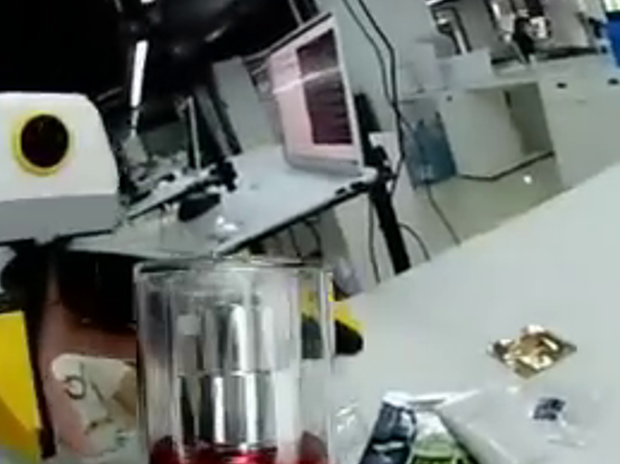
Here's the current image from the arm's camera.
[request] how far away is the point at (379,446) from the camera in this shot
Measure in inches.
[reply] 14.5
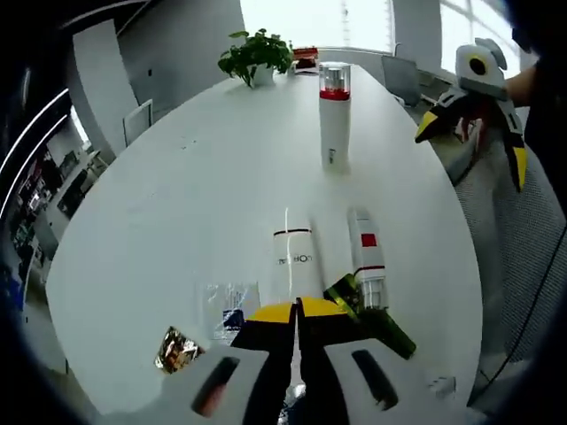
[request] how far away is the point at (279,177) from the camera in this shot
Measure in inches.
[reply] 11.7
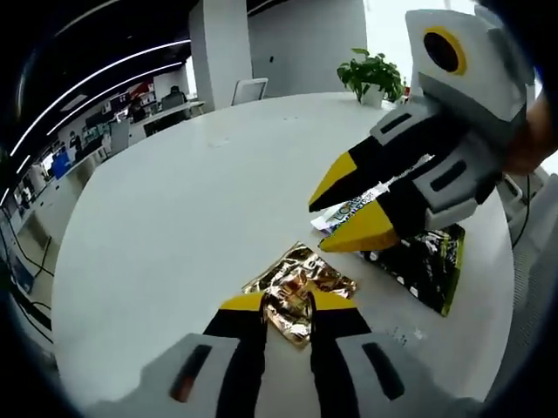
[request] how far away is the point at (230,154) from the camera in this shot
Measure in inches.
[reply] 12.9
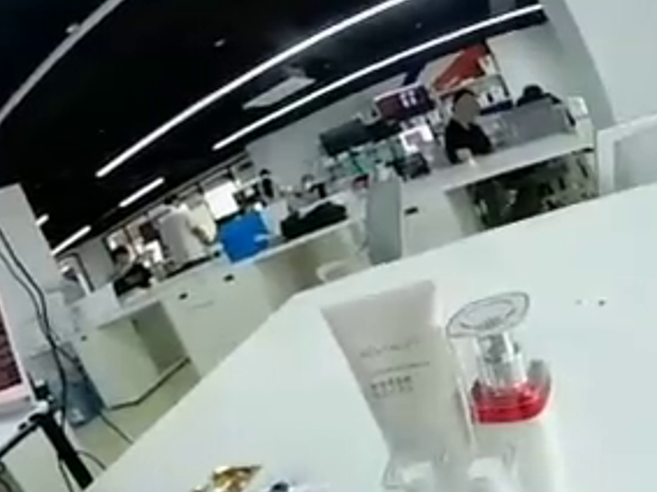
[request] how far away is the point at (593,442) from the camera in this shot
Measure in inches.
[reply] 12.6
